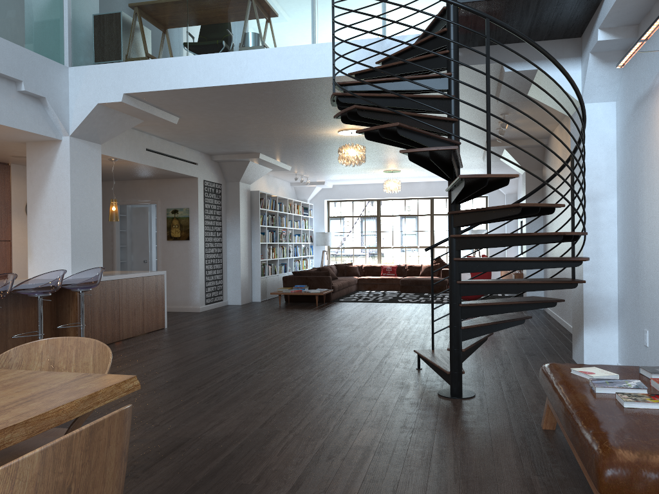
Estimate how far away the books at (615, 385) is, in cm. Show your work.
Edges: (590, 386), (646, 386)
Actual size ≈ 29.7 cm
Size in the image = 646 - 590 = 56 px
Focal length ≈ 570 px
Depth = focal length × actual size / size in the image = 570 × 29.7 / 56 = 302.3 cm
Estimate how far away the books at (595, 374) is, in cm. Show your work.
Edges: (571, 373), (616, 373)
Actual size ≈ 26.4 cm
Size in the image = 616 - 571 = 45 px
Depth = focal length × actual size / size in the image = 570 × 26.4 / 45 = 334.4 cm
